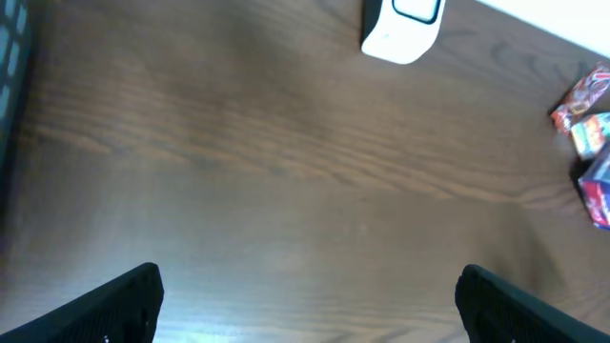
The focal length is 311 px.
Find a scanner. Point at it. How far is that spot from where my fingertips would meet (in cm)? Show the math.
Where the fingertips would meet: at (305, 281), depth ≈ 9.5 cm
Scanner: at (402, 23), depth ≈ 38.0 cm
Ahead = object depth - fingertip depth = 38.0 - 9.5 = 28.5 cm
Right of the fingertips ≈ 11.8 cm
Down from the fingertips ≈ -21.8 cm
Total distance = √(ahead² + right² + down²) = √(28.5² + 11.8² + (-21.8)²) = 37.8 cm
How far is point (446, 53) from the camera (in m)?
0.49
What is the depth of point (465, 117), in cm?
48.6
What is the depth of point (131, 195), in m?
0.31
